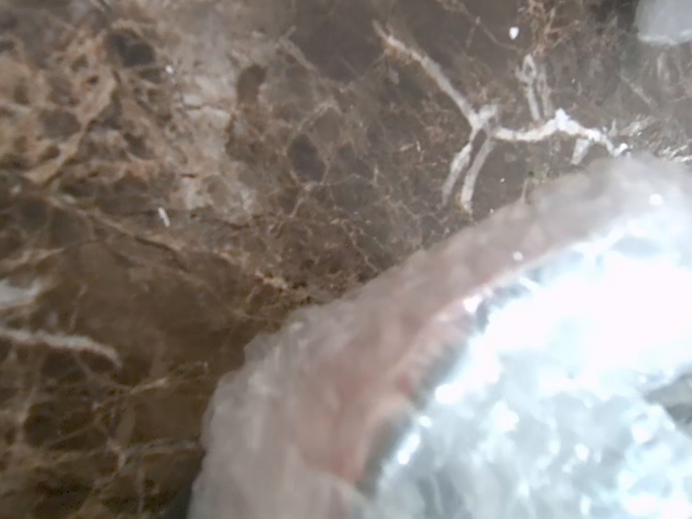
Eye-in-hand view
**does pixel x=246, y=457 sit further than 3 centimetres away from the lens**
yep

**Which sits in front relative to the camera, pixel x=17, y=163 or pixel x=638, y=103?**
pixel x=17, y=163

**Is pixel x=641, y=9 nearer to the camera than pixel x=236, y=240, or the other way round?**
pixel x=236, y=240

